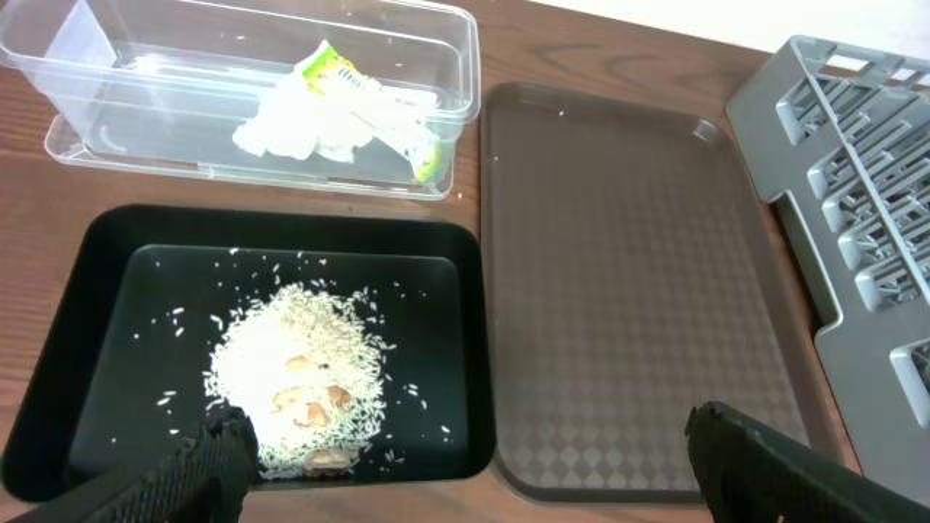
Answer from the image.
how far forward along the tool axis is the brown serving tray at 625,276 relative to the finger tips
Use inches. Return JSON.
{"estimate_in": 12.3}
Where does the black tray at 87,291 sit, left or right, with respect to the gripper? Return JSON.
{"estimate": "left"}
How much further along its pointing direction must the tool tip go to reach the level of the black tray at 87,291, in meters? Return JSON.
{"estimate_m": 0.196}
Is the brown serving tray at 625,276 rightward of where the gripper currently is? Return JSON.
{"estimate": true}
